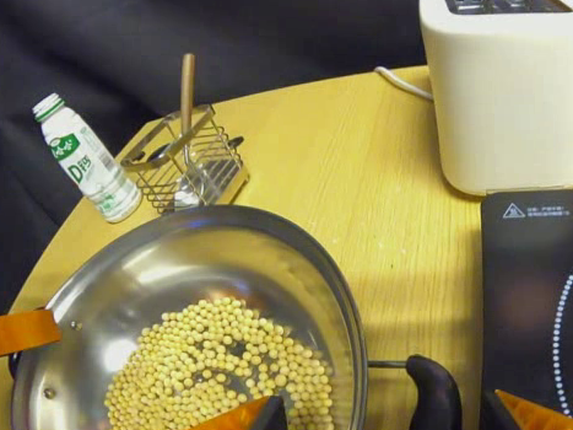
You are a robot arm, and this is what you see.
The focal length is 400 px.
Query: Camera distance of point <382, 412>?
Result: Around 20.6 cm.
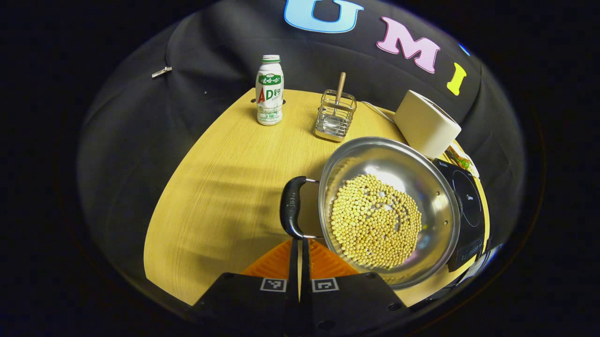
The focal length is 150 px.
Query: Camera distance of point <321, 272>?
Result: Around 8.1 cm.
